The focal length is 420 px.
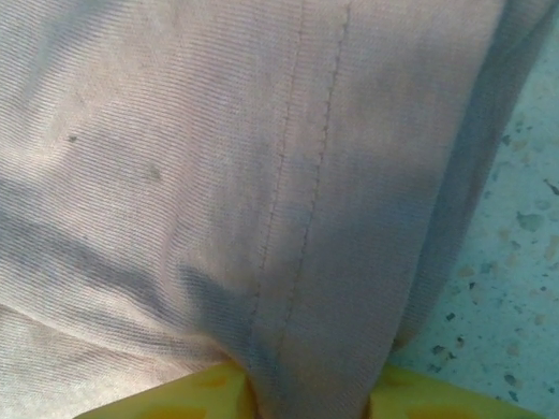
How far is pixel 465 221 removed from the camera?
3.11 inches

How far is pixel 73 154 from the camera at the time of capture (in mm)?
92

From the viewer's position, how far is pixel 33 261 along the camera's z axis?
9.4cm

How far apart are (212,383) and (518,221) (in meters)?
0.065

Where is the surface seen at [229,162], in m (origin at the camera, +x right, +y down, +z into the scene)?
(-0.010, -0.009, 0.084)

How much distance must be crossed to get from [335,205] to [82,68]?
59 mm

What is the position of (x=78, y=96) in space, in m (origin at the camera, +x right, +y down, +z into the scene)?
(-0.042, -0.024, 0.090)

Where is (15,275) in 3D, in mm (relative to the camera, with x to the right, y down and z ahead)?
(-58, 15, 94)

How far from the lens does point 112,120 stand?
8.9 centimetres

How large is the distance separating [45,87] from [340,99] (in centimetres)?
6.3

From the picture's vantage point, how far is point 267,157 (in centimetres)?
8.2

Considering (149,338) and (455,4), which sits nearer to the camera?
(455,4)

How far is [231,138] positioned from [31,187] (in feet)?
0.157

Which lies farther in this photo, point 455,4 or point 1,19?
point 1,19

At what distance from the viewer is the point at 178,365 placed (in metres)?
0.094

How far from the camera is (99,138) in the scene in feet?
0.295

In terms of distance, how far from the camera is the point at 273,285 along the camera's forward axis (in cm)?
8.2

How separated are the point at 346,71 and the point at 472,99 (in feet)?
0.079

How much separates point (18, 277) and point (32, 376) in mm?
27

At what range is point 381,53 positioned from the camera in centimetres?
7.4
